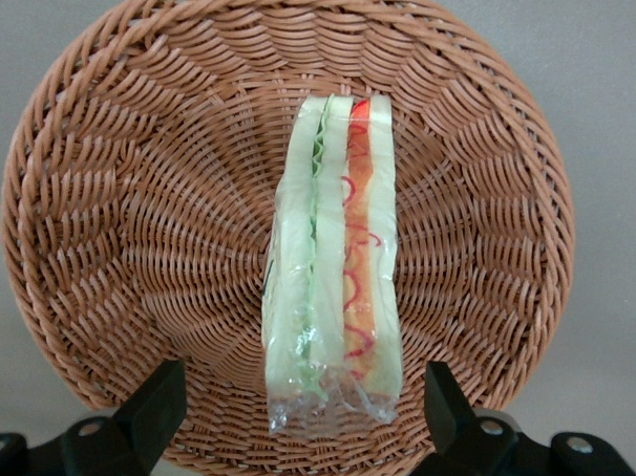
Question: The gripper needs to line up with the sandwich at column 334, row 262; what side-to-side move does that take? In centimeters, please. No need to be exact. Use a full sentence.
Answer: The horizontal offset in the image from the tool tip to the sandwich at column 334, row 262 is 1 cm to the right.

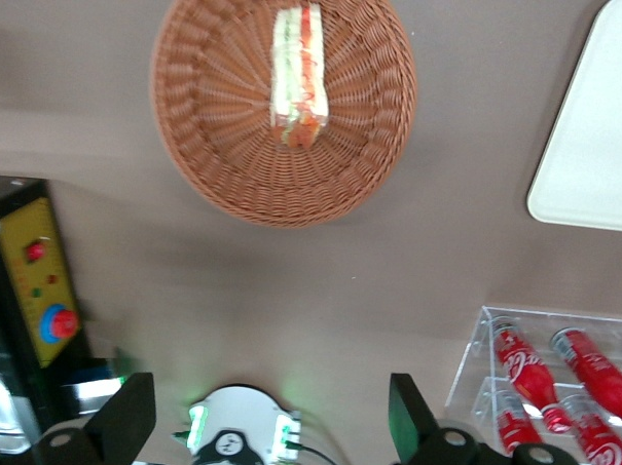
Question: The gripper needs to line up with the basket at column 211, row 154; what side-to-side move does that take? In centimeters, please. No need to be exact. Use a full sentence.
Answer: The horizontal offset in the image from the tool tip to the basket at column 211, row 154 is 10 cm to the left.

